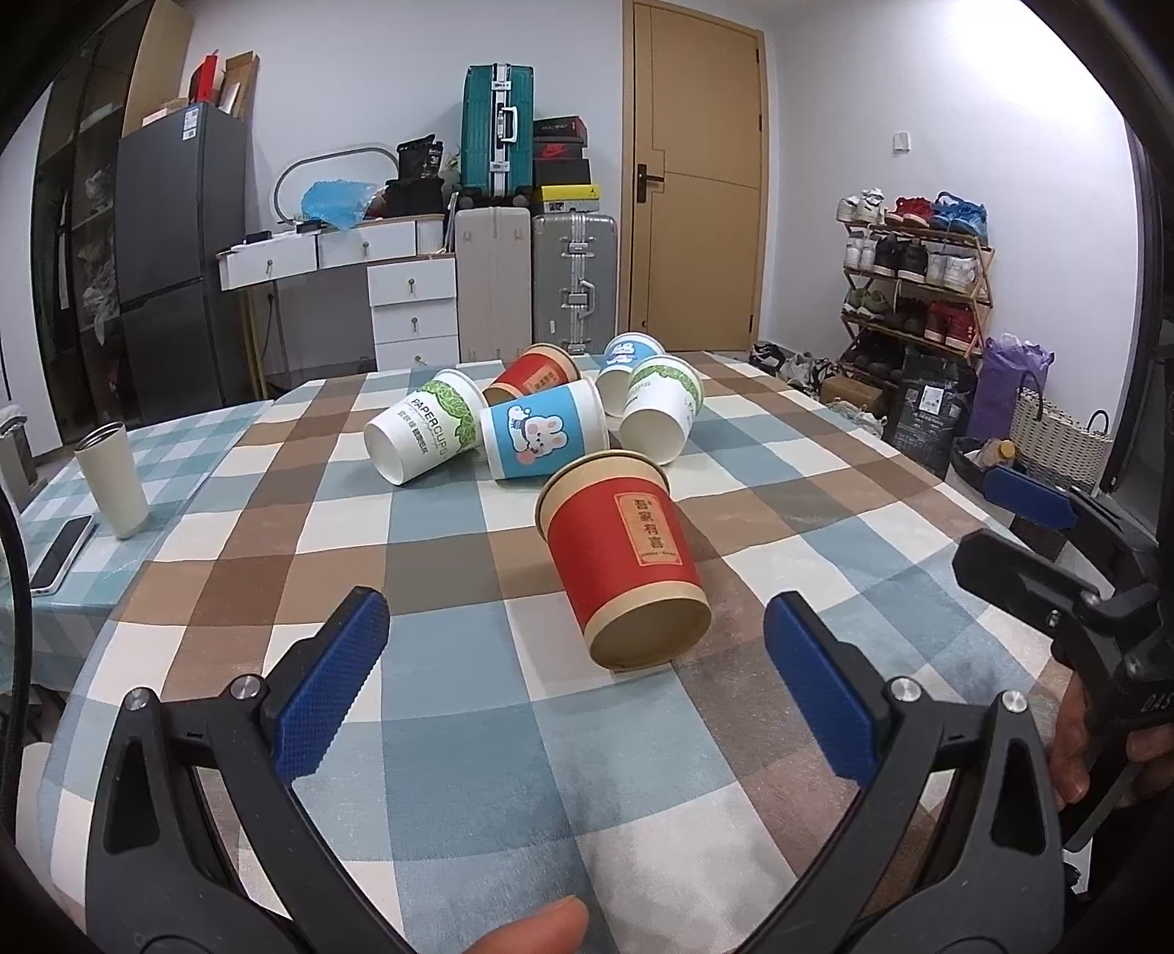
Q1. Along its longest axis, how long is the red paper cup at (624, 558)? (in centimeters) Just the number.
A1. 10.4

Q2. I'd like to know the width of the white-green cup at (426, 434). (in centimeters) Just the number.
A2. 5.8

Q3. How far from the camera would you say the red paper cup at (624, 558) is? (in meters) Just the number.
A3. 0.175

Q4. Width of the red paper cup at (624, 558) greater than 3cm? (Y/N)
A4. Y

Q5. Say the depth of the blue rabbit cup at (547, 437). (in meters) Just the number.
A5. 0.311

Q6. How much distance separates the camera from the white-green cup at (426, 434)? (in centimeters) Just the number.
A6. 31.7

